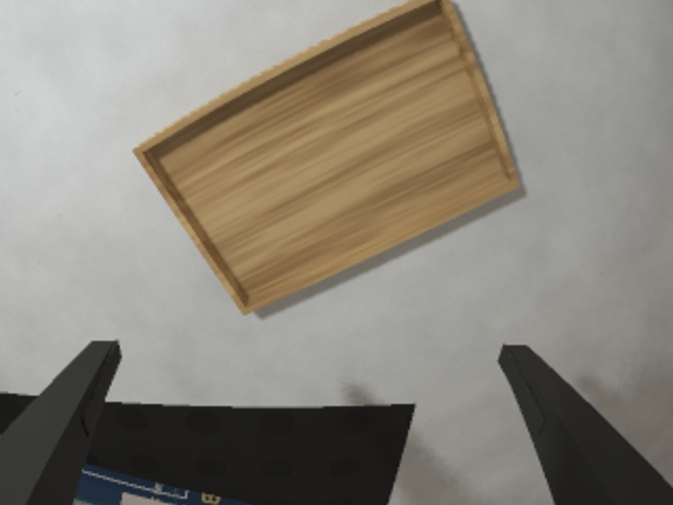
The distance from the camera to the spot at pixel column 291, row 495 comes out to 31.6 cm.
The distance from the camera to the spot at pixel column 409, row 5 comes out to 17.4 cm.
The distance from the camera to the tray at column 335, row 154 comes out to 20.8 cm.
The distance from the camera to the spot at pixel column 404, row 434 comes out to 29.6 cm.
